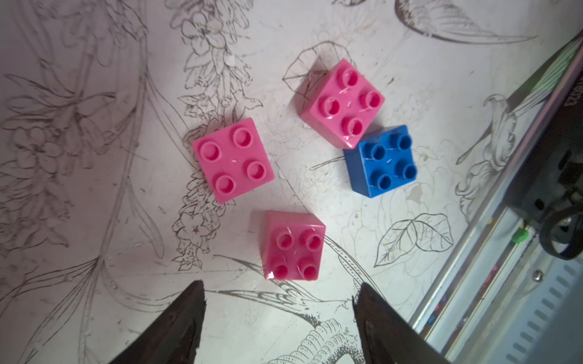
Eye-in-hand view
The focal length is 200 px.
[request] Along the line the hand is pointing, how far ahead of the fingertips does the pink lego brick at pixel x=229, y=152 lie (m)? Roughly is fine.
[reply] 0.03 meters
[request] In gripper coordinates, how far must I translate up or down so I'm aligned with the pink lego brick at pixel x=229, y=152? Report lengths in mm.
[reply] 53 millimeters up
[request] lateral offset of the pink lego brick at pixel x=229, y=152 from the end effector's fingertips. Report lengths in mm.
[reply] 26 millimeters left
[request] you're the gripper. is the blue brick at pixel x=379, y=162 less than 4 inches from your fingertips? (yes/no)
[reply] Yes
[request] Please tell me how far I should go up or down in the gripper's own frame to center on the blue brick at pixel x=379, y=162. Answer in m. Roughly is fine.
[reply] 0.04 meters up
